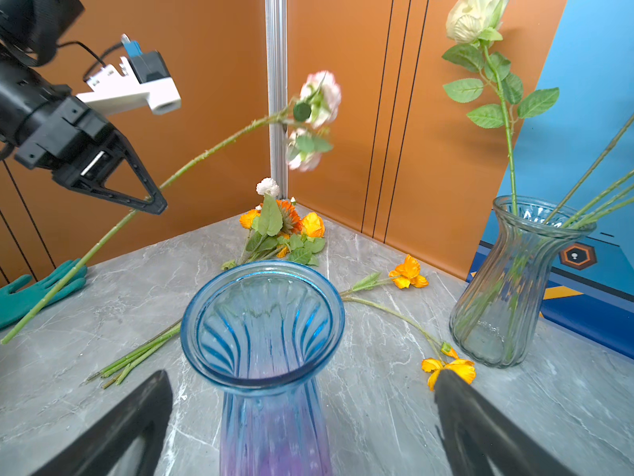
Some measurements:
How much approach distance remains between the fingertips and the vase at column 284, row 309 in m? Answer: 0.100
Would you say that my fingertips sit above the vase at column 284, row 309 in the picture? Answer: no
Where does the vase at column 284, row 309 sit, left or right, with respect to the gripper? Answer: left
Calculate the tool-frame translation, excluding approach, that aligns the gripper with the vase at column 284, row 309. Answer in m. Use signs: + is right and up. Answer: [-0.017, -0.057]
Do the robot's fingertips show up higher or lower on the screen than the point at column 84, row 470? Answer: higher
